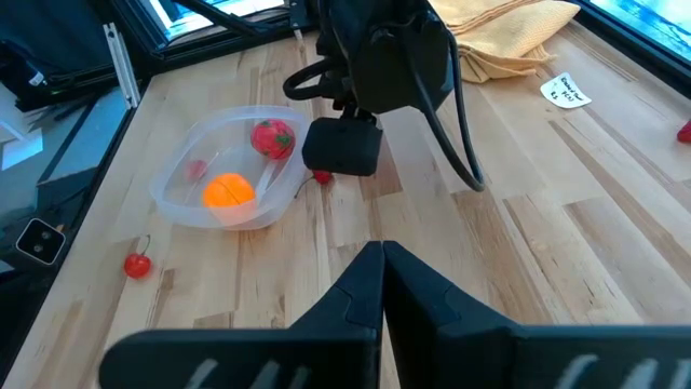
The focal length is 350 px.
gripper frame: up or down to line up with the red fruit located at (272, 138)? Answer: To aim directly at the red fruit located at (272, 138), the end effector must shift, in its own frame, down.
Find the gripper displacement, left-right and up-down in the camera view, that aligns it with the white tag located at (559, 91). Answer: The offset is 24.2 centimeters right and 2.5 centimeters up.
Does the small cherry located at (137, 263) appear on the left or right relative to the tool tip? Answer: That's left.
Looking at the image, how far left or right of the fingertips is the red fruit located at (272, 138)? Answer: 10.5 centimeters left to line up with the red fruit located at (272, 138).
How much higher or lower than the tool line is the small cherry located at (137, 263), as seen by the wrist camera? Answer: 13.7 centimeters down.
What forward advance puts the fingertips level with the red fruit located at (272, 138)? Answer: 32.0 centimeters ahead.
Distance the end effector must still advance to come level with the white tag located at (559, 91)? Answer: 34.8 centimeters more.
